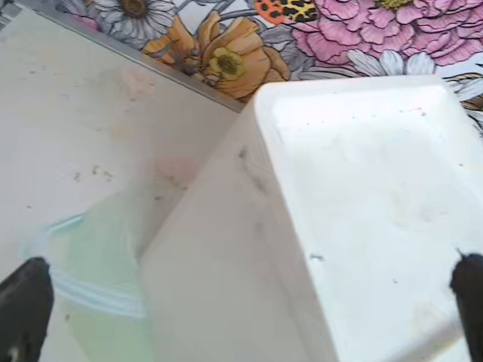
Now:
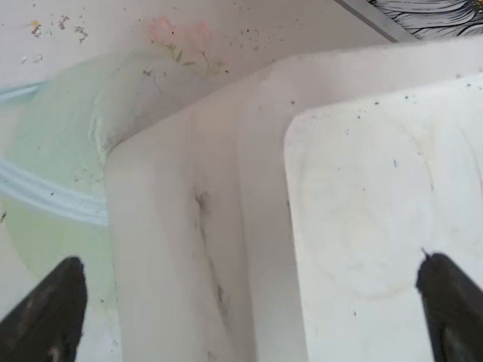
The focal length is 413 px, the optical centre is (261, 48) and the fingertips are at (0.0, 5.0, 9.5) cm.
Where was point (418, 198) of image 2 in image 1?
[340, 164]
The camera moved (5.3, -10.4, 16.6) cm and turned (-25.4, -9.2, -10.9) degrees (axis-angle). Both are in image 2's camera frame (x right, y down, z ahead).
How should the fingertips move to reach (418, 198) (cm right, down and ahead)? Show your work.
In image 1: (340, 164)
Lens distortion: small
Corrected for the turn = (340, 164) rotated by (25.4, 9.2, 10.9) degrees = (402, -2)
Disparity in y = -2 − 198 = -200 px
Pixels from centre = -2 − 48 = -50 px
Depth = (focal length × move down − pixels from centre × move ahead) / disparity = (413 × (-10.4) − (-50) × 16.6) / (-200) = (-4295.2 − (-830)) / (-200) = -3465.2 / (-200) = 17.3 cm
Right of the camera ≈ 6.6 cm
Down from the camera ≈ 5.9 cm
Offset = (right, down, depth) − fingertips = (6.6, 5.9, 17.3) − (0.0, 5.0, 9.5) = (6.6, 0.9, 7.8) cm
Between the fingers? no
